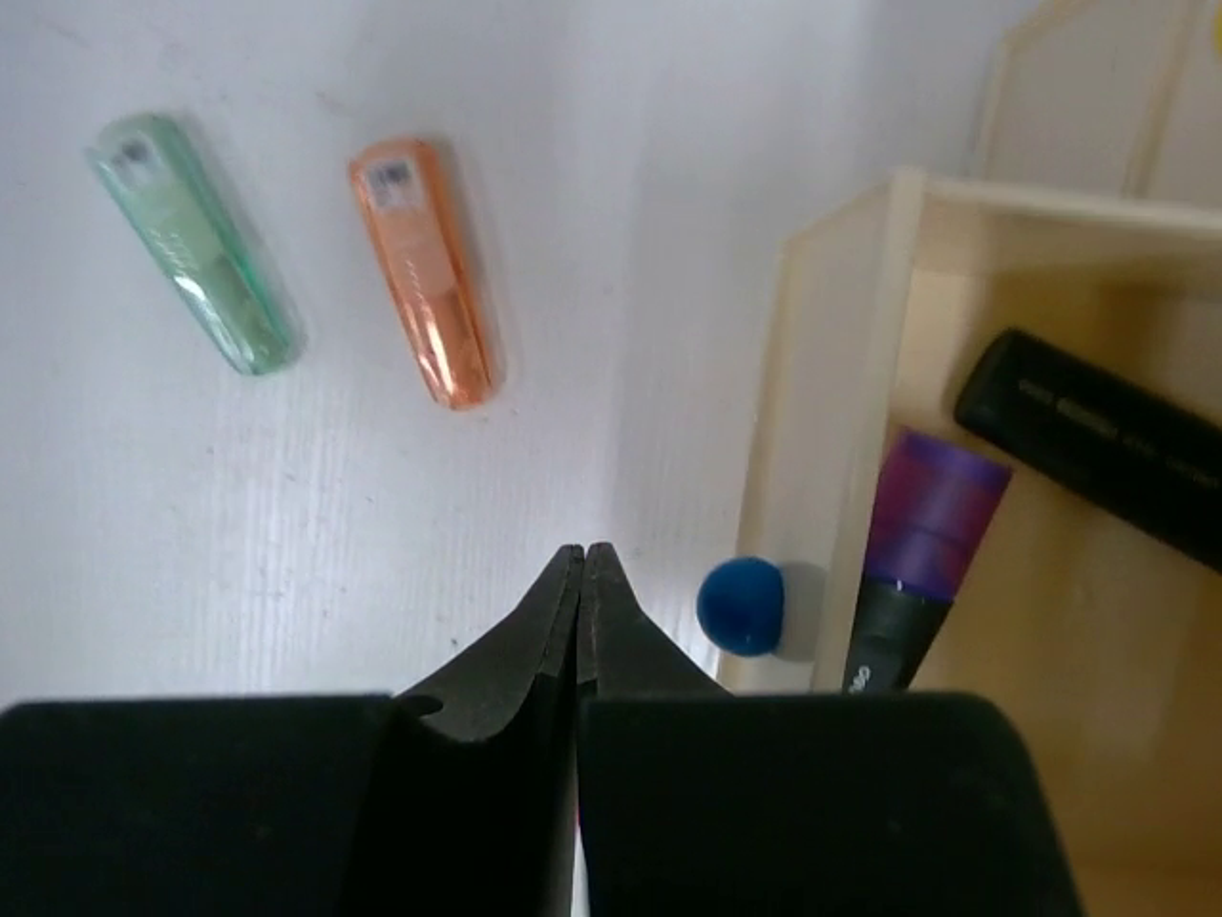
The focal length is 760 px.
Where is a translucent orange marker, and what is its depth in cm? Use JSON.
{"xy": [424, 272], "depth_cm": 23.6}
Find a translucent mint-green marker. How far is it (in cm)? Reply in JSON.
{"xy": [195, 243], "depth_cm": 23.8}
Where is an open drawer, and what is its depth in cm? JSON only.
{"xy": [841, 383], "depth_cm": 11.6}
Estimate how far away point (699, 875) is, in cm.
2.9
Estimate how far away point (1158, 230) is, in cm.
10.3
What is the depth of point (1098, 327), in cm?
16.6
